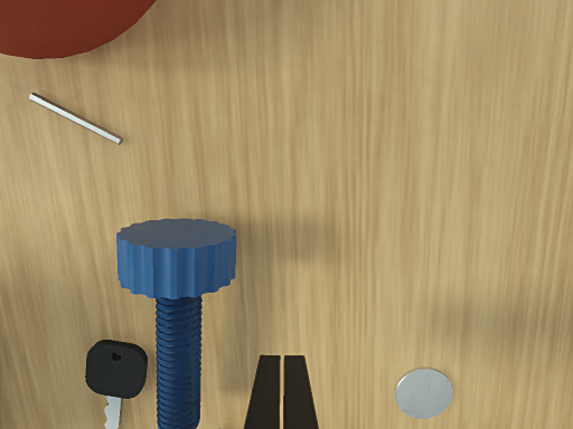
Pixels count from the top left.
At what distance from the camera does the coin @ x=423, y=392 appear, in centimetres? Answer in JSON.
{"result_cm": 15.3}

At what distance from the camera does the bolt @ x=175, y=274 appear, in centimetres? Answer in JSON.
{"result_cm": 10.6}

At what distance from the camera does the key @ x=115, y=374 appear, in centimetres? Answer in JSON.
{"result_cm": 15.3}

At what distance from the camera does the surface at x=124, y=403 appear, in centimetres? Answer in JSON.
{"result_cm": 16.0}

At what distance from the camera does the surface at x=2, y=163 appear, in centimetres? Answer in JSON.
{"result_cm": 13.9}

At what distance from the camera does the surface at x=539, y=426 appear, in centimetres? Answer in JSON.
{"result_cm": 15.8}

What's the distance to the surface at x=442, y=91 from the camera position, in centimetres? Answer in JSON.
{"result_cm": 13.0}

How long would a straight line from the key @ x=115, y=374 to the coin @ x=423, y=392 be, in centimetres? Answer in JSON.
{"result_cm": 12.9}

